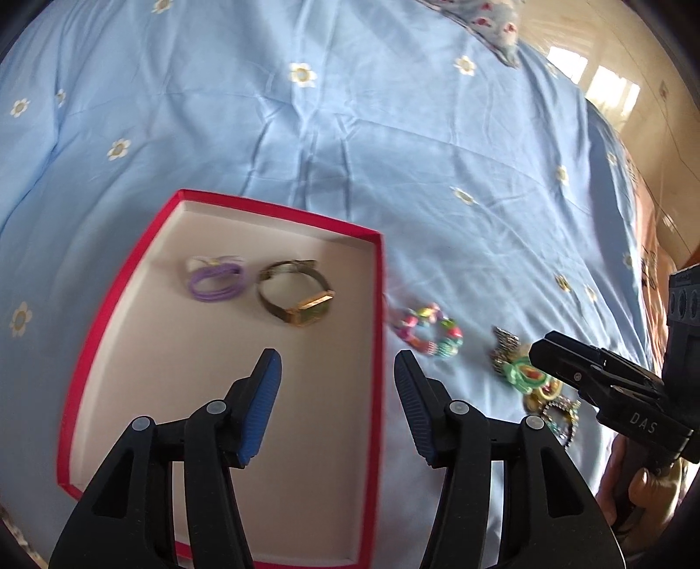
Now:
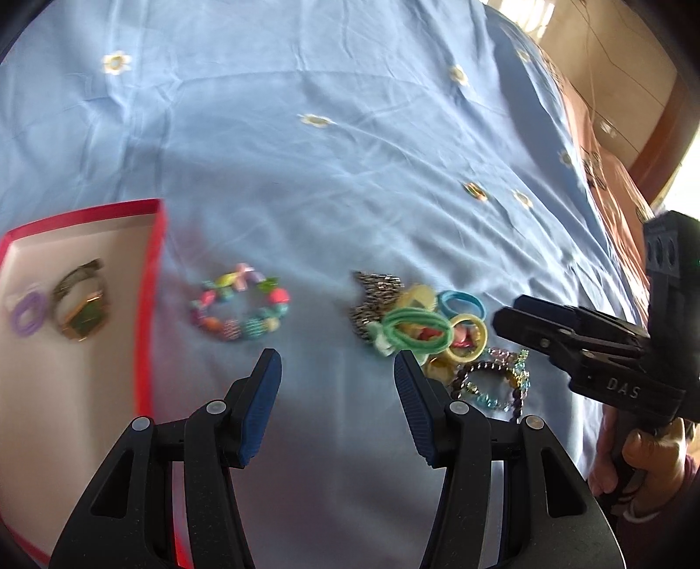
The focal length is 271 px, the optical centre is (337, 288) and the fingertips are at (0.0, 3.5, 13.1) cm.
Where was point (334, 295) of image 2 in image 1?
[483, 340]
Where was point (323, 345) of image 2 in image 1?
[479, 371]
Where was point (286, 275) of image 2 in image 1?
[459, 319]
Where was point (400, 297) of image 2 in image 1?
[519, 350]
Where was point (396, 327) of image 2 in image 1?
[519, 367]
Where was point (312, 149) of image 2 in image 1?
[466, 224]
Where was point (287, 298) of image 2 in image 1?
[461, 335]
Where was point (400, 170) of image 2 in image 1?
[519, 256]
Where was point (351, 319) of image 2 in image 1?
[492, 358]
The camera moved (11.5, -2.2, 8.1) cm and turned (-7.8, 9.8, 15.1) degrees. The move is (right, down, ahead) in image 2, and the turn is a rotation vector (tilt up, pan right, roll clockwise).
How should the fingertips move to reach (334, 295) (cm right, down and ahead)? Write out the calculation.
In image 1: (483, 340)
Lens distortion: too large to triangulate
Depth by eye ≈ 19.1 cm
Right of the camera = (x - centre x) * depth / focal length = (334 - 337) * 19.1 / 271 = -0.2 cm
Down from the camera = (y - centre y) * depth / focal length = (295 - 288) * 19.1 / 271 = 0.5 cm
Offset = (right, down, depth) - fingertips = (-0.2, 0.5, 19.1) - (0.0, 3.5, 13.1) = (-0.2, -3.0, 6.0) cm
Between the fingers? no
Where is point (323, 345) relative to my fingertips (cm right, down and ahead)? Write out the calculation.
In image 1: (479, 371)
Lens distortion: too large to triangulate
Depth by eye ≈ 16.8 cm
Right of the camera = (x - centre x) * depth / focal length = (323 - 337) * 16.8 / 271 = -0.9 cm
Down from the camera = (y - centre y) * depth / focal length = (345 - 288) * 16.8 / 271 = 3.5 cm
Offset = (right, down, depth) - fingertips = (-0.9, 3.5, 16.8) - (0.0, 3.5, 13.1) = (-0.9, 0.0, 3.7) cm
Between the fingers? no
